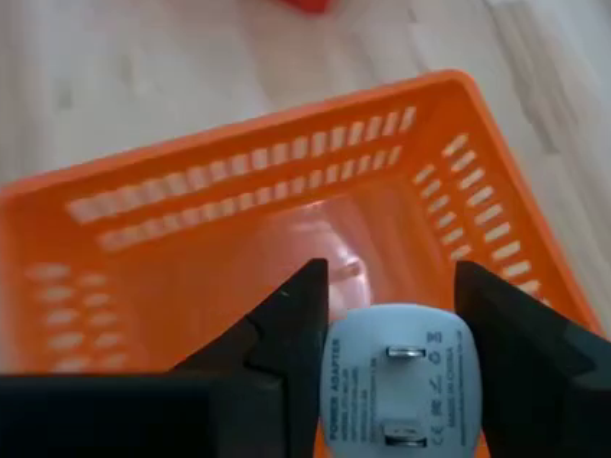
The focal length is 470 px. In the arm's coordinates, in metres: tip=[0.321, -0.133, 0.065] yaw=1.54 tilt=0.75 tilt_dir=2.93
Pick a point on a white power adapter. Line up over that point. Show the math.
White power adapter: pixel (399, 370)
Spot straight below the gripper: (339, 322)
Gap right in the picture ≈ -0.005 m (measured parallel to the ground, though from here the point appears right of the landing spot)
Gap up in the picture ≈ -0.020 m
Picture right, in the arm's axes = (cos(yaw), sin(yaw)) = (cos(1.54), sin(1.54)) = (0.031, 1.000)
Picture up, in the arm's axes = (-sin(yaw), cos(yaw)) = (-1.000, 0.031)
Move = gap right × picture right + gap up × picture up = -0.005 × (0.031, 1.000) + (-0.020) × (-1.000, 0.031) = (0.020, -0.006) m
Target = tip + move = (0.321, -0.133) + (0.020, -0.006) = (0.341, -0.139) m
Length of the move = √(0.020² + (-0.006)²) = 0.021 m
Lined up already (within 0.02 m)? 0.021 ≥ 0.02, so no
